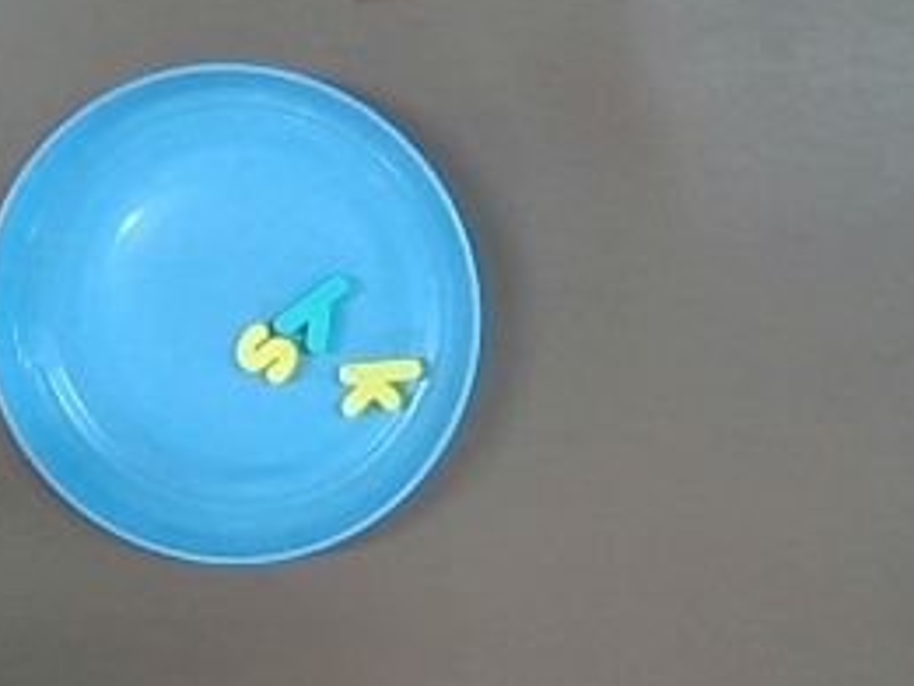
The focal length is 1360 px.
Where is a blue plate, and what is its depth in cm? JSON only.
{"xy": [201, 194], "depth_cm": 54.4}
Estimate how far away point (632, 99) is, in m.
0.541
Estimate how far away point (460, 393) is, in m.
0.534
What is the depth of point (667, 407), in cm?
55.7
